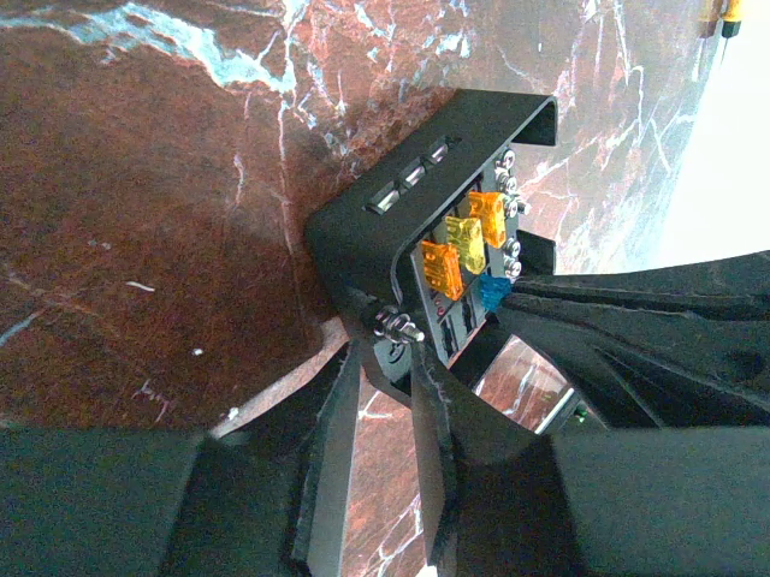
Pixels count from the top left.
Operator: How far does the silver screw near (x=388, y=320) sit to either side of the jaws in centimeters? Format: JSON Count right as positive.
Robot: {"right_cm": 0.7}
